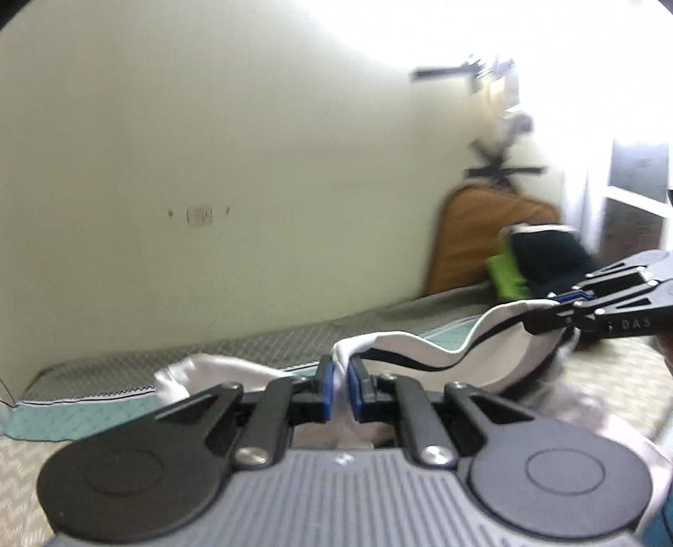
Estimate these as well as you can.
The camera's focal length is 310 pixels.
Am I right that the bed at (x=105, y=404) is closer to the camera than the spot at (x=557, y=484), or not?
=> No.
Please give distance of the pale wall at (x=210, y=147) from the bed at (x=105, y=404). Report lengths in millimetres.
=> 381
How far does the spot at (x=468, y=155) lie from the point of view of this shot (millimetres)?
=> 486
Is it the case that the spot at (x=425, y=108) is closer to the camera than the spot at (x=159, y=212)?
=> No.
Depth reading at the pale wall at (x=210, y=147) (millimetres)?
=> 361
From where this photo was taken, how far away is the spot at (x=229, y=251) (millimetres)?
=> 428
